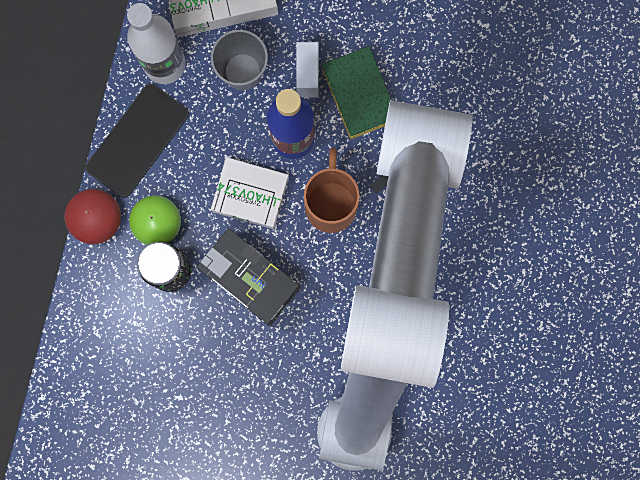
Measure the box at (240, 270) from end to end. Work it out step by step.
Physical size ≈ 12.6 cm
Edges: (212, 247), (285, 307)
Size in the image = √((285 − 212)² + (307 − 247)²) = 94 px
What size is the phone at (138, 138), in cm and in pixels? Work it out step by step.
Physical size ≈ 15.4 cm
Edges: (104, 184), (170, 96)
Size in the image = √((170 − 104)² + (184 − 96)²) = 110 px
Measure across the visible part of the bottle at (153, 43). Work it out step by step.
Physical size ≈ 5.7 cm
Edges: (134, 53), (173, 33)
Size in the image = √((173 − 134)² + (53 − 33)²) = 44 px
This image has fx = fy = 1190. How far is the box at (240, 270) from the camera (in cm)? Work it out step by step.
Depth = focal length × physical size ÷ size in the image = 1190 × 12.6 ÷ 94 = 159.5 cm
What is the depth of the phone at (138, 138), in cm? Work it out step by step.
Depth = focal length × physical size ÷ size in the image = 1190 × 15.4 ÷ 110 = 166.6 cm
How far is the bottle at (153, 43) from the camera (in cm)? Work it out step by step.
Depth = focal length × physical size ÷ size in the image = 1190 × 5.7 ÷ 44 = 154.2 cm
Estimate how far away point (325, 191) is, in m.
1.658
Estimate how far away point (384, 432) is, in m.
1.500
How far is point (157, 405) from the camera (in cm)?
163.1
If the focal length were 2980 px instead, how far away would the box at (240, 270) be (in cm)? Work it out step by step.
Depth = focal length × physical size ÷ size in the image = 2980 × 12.6 ÷ 94 = 399.4 cm
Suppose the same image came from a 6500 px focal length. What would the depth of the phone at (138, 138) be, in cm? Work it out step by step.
Depth = focal length × physical size ÷ size in the image = 6500 × 15.4 ÷ 110 = 910.0 cm
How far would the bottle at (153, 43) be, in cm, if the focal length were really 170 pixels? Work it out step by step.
Depth = focal length × physical size ÷ size in the image = 170 × 5.7 ÷ 44 = 22.0 cm
